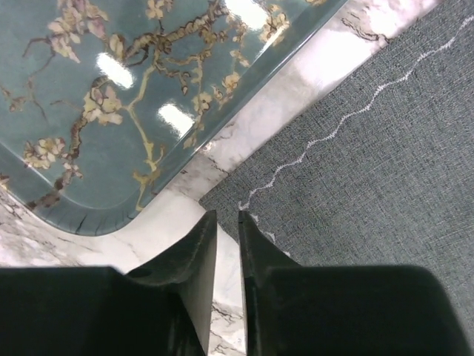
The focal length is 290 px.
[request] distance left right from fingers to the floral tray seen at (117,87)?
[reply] Left: 6.1 centimeters
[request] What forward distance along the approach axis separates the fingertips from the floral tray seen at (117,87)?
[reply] 6.3 centimeters
